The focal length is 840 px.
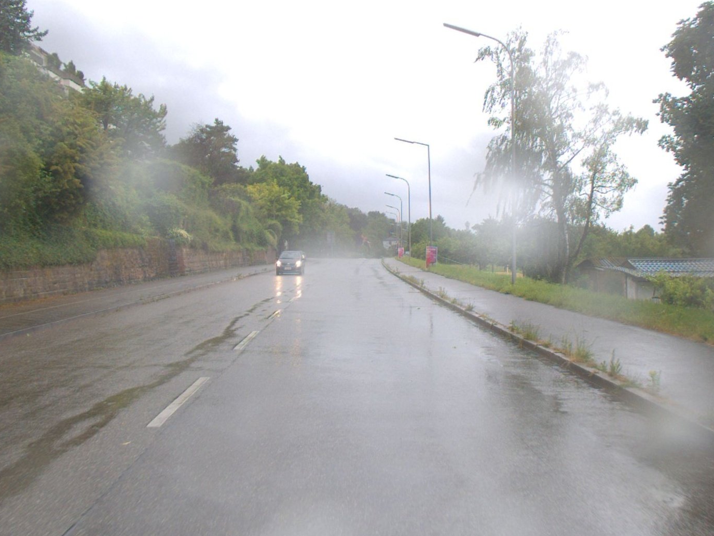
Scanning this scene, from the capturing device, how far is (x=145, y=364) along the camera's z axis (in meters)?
11.4

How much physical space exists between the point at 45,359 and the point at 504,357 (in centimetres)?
670

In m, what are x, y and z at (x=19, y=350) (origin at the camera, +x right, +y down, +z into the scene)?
(-5.28, 1.22, 13.27)

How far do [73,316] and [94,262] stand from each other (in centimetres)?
1249

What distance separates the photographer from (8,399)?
345 inches

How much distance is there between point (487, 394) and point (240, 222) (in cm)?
6809

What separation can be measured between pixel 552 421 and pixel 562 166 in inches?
1649

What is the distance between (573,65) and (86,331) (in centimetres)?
4146

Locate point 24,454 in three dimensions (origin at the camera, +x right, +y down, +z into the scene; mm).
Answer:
(-2541, 1353, 6498)

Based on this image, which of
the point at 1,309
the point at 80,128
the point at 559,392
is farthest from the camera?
the point at 80,128

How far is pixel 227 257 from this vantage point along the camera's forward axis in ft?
202

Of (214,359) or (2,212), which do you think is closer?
(214,359)

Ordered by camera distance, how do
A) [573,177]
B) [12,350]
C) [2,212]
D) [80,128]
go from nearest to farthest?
1. [12,350]
2. [2,212]
3. [80,128]
4. [573,177]

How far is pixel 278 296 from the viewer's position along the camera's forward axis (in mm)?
26972

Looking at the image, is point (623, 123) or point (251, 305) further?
point (623, 123)

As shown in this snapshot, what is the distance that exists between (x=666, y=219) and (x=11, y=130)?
1616cm

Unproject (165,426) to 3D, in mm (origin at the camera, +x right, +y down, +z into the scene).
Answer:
(-1659, 1308, 7322)

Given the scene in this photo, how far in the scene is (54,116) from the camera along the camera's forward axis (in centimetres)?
2614

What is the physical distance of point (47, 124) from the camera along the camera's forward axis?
25.8 metres

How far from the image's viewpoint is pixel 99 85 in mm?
60677

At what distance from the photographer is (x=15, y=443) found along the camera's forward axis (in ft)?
22.6

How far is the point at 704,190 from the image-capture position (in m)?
18.1

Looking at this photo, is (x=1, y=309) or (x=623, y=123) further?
(x=623, y=123)
